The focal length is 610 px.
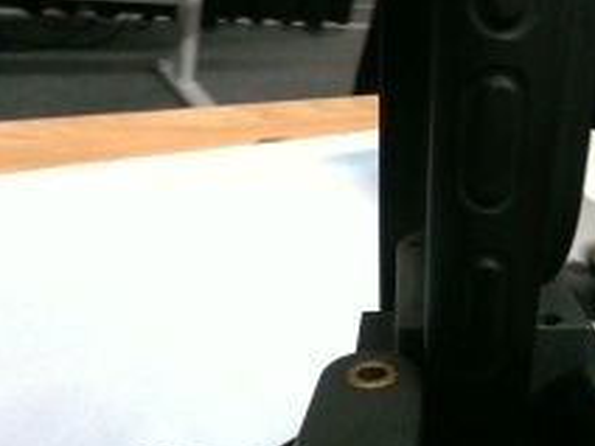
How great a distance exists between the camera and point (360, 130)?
1.968ft

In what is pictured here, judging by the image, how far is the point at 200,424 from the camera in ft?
0.917

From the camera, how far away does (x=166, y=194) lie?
41.9cm

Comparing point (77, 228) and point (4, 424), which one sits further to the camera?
point (77, 228)

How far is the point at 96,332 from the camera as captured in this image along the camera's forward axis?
1.030 feet

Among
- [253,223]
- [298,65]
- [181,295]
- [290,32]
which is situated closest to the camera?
[181,295]

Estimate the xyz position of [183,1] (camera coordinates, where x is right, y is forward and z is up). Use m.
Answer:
(-0.302, 1.812, 0.613)

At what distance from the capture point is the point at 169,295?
0.343m

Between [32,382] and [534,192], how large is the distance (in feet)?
0.897

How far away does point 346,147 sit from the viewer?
1.730 feet

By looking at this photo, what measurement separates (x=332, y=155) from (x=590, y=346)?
0.443 m

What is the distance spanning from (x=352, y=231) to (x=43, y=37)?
191.7 centimetres

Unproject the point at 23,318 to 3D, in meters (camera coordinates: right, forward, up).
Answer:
(-0.127, 0.314, -0.046)

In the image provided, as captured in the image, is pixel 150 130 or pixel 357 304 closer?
pixel 357 304

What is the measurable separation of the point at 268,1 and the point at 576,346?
2595 millimetres

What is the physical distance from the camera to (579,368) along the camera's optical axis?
7.0cm

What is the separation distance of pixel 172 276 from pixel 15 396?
102mm

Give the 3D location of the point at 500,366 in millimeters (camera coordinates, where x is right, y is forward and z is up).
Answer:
(23, 66, -16)

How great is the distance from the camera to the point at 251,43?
245.5 centimetres

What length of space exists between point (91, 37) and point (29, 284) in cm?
198.7

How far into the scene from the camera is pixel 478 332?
0.214 ft

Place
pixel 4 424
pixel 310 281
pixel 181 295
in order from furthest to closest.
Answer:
pixel 310 281 → pixel 181 295 → pixel 4 424

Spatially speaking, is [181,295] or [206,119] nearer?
[181,295]
